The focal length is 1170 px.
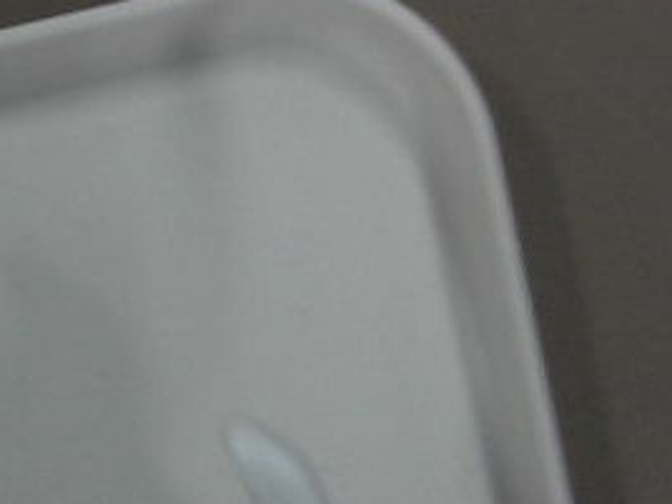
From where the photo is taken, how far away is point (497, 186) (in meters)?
0.185

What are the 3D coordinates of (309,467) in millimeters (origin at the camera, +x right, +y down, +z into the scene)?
(-4, 35, 195)

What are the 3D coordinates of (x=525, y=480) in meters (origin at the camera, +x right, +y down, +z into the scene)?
(0.031, 0.037, 0.195)

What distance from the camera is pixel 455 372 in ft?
0.643

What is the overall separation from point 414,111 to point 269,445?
6.0 centimetres

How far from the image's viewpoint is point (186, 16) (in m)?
0.186

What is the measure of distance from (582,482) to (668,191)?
0.051 metres

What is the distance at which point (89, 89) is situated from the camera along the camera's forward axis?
0.188 m

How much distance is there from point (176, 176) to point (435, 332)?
5.0cm

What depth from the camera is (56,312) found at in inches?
7.46

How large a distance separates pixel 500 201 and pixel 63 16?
0.076 metres

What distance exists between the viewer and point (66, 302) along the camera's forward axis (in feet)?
0.622

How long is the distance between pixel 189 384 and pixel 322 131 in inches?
1.85

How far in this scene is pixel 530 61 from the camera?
0.196m

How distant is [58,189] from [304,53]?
0.046 metres

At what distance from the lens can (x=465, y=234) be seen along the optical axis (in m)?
0.192

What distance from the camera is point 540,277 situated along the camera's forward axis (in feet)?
0.651

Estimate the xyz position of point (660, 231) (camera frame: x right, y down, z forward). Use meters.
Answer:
(0.055, -0.004, 0.200)
